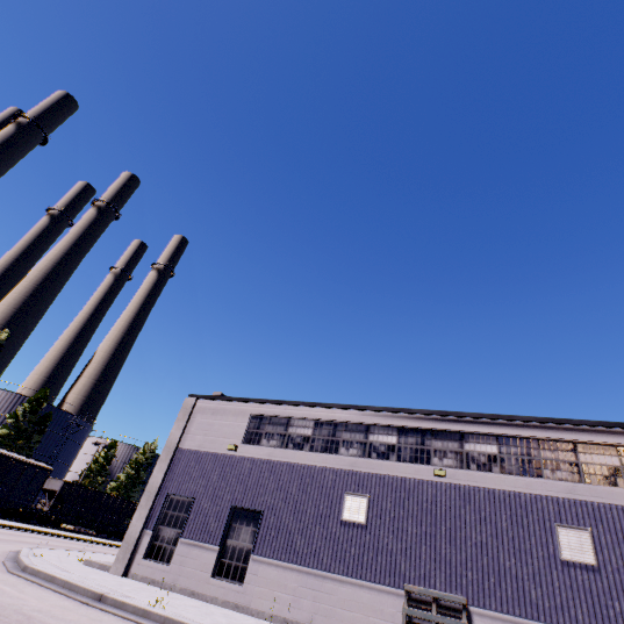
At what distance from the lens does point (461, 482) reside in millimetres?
13964

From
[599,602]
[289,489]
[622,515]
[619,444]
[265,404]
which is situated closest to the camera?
[599,602]

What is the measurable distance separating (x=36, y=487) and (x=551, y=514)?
150 ft

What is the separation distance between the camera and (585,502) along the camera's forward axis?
12.3 metres

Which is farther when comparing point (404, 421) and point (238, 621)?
point (404, 421)

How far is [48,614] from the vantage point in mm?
9420

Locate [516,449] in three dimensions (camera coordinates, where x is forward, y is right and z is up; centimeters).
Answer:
(1407, 784, -530)

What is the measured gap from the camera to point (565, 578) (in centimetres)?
1152

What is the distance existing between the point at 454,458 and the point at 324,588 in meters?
6.60

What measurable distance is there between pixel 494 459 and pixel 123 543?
16.0 m

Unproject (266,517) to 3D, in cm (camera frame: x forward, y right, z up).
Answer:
(1578, -178, -848)

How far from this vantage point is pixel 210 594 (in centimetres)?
1489

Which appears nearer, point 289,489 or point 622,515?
point 622,515

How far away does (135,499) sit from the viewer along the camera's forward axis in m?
64.4

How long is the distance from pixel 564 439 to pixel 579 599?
472 cm

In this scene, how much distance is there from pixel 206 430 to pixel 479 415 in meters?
12.9

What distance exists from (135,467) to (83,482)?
7.65 m

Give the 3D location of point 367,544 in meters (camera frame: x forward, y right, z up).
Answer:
(13.95, 2.10, -8.54)

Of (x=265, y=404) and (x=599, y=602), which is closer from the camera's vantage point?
(x=599, y=602)

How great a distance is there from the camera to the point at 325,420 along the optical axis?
17.4 metres

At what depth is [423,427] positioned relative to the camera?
51.3ft

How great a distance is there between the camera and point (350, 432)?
54.9ft

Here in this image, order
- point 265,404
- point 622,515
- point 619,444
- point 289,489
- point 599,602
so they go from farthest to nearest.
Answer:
point 265,404 → point 289,489 → point 619,444 → point 622,515 → point 599,602
